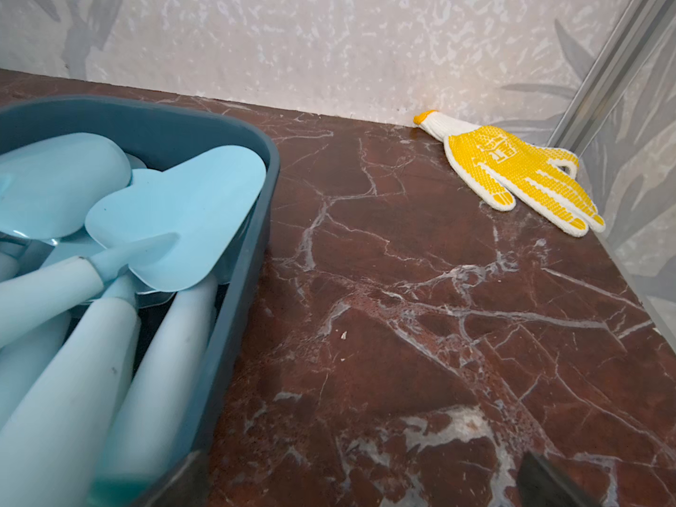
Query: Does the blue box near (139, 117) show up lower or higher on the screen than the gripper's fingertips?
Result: Higher
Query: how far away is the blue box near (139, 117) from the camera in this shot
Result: About 0.216 m
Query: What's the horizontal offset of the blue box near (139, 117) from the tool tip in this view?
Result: Left 0.154 m
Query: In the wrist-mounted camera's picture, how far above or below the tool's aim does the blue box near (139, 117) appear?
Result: Up 0.086 m
